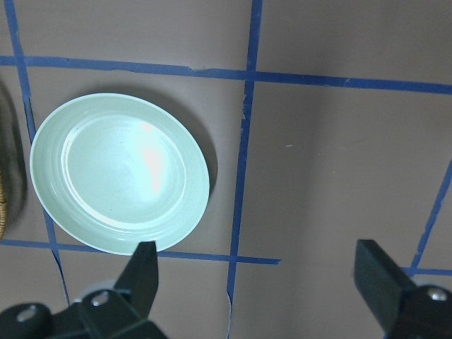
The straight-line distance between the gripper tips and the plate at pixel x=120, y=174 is 10 inches.
